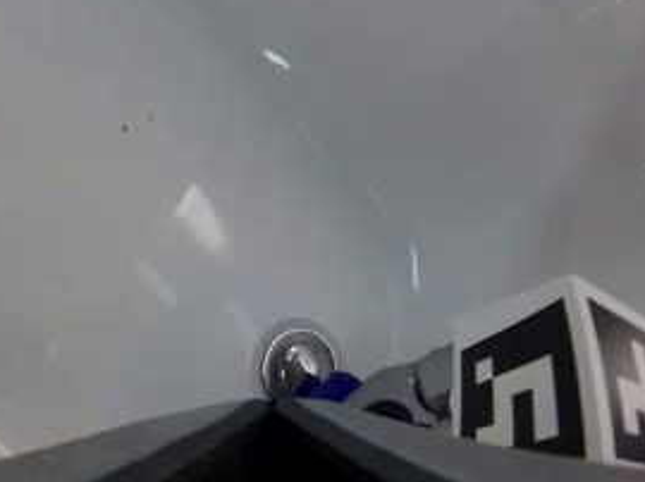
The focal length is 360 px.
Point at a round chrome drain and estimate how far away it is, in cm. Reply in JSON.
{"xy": [297, 351], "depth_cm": 29.4}
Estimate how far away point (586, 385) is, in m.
0.09
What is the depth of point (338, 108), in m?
0.32
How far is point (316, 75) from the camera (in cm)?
31.5
